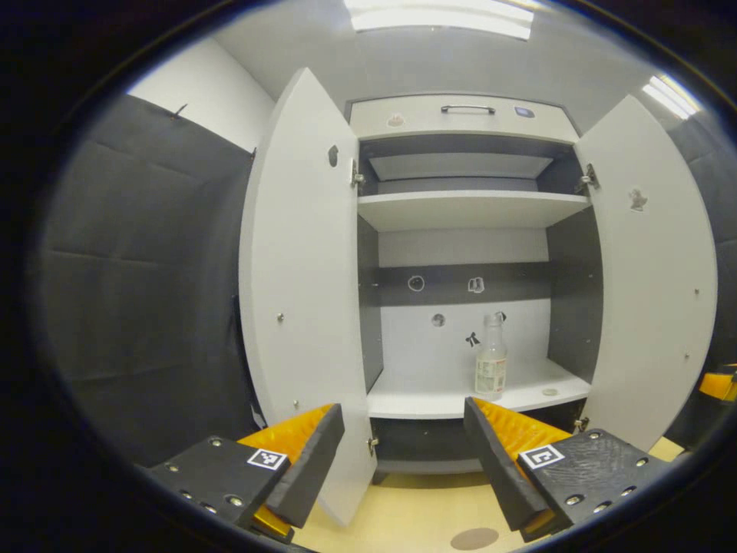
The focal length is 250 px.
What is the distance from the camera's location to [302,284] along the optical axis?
26.5 centimetres

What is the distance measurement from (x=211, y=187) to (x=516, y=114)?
3.949 feet

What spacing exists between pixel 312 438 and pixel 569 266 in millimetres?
664

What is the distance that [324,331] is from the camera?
306mm

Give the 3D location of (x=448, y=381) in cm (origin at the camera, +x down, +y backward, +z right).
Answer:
(29.4, -52.8, 18.9)

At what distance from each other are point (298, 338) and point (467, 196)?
0.390 meters

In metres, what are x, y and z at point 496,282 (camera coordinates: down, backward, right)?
(0.017, -0.614, 0.352)

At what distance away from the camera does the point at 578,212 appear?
15.84 inches

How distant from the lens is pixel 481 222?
0.575 metres

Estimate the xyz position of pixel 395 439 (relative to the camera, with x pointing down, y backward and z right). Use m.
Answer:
(0.497, -0.520, 0.054)

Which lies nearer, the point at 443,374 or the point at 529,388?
the point at 529,388

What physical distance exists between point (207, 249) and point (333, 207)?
0.837m

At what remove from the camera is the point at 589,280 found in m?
0.379

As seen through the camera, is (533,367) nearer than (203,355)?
Yes

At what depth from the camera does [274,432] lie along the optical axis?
0.103 meters

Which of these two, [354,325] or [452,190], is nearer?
[354,325]

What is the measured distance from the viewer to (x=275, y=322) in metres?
0.213

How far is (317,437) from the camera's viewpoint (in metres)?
0.105

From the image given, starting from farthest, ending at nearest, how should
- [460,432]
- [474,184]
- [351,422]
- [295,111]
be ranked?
[474,184], [460,432], [351,422], [295,111]

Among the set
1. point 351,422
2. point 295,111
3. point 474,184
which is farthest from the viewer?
point 474,184

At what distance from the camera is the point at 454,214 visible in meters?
0.520

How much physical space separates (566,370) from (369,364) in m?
0.518

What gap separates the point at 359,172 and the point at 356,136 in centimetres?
9.8
